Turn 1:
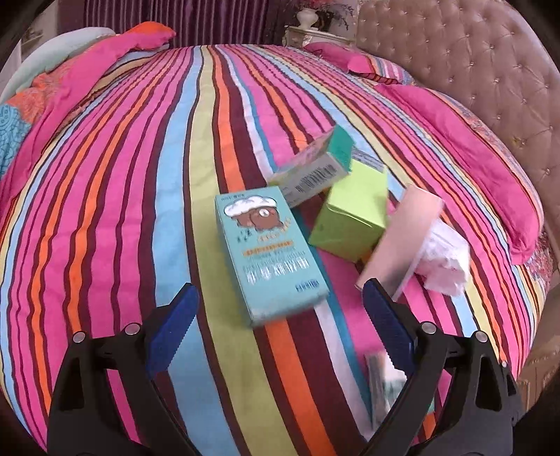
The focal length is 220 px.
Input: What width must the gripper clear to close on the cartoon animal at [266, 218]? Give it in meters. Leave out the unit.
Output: 0.030
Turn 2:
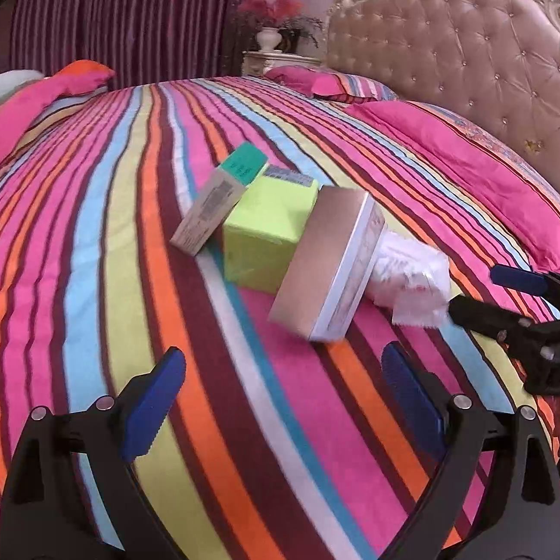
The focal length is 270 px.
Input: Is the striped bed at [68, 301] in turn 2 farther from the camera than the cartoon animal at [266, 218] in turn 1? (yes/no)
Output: yes
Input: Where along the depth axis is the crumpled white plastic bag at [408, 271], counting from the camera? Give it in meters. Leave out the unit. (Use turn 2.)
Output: 0.158
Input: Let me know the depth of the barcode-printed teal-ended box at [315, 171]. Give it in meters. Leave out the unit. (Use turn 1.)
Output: 0.149
